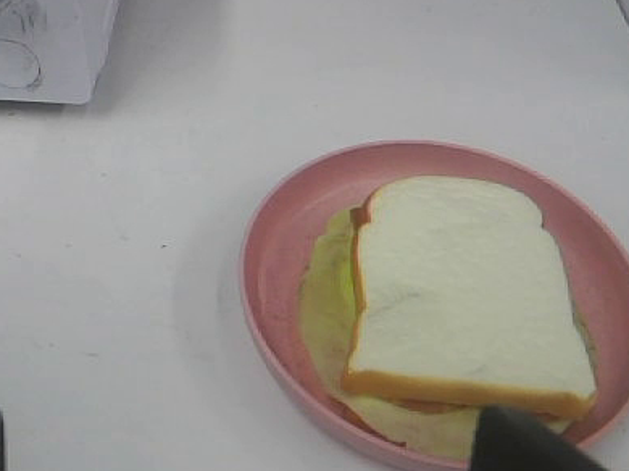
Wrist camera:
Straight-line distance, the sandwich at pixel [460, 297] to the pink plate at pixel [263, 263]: 11.0 centimeters.
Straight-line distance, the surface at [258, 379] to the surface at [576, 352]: 15.0 centimeters.
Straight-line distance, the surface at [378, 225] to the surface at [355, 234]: 1.3 centimeters.
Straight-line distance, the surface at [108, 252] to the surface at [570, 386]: 25.0 centimeters.
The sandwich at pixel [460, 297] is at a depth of 38.8 centimeters.
